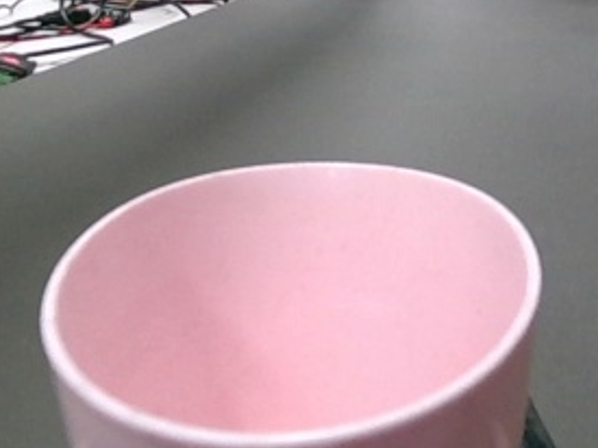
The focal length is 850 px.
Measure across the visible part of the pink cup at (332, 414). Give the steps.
Real size ≈ 5.7 cm
Opposite edges: (64, 414), (522, 414)
Size in the image = 522 − 64 = 458 px
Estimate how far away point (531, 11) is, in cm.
92.4
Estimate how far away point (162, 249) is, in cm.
13.5
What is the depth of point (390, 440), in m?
0.09
